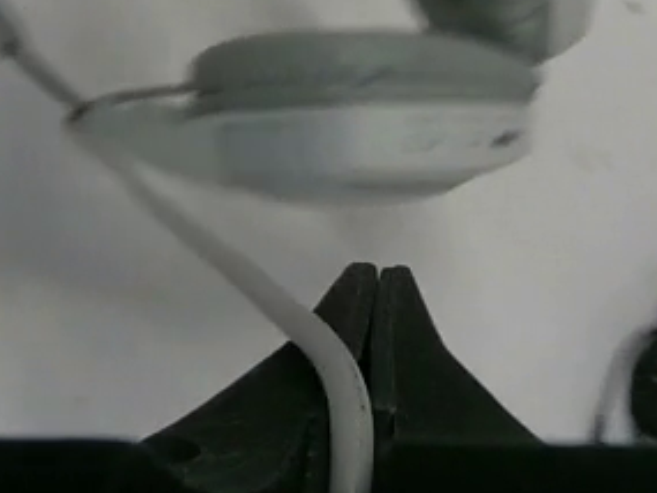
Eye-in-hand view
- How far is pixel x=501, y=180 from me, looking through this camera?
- 0.520 meters.
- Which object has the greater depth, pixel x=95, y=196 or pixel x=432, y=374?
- Pixel x=95, y=196.
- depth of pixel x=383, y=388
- 0.093 meters.
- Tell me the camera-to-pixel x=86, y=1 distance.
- 0.442 meters.
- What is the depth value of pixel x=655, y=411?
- 0.501 meters.
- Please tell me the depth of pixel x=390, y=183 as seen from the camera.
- 0.242 meters.
